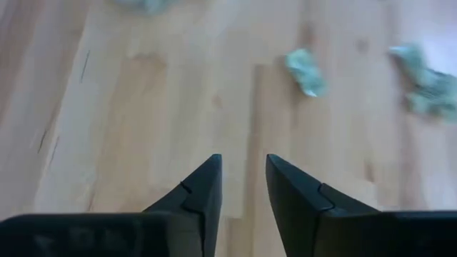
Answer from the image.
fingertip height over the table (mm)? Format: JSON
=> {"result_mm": 109}
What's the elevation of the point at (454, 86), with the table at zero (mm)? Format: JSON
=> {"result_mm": 18}
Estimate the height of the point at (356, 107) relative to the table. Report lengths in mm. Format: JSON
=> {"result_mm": 0}
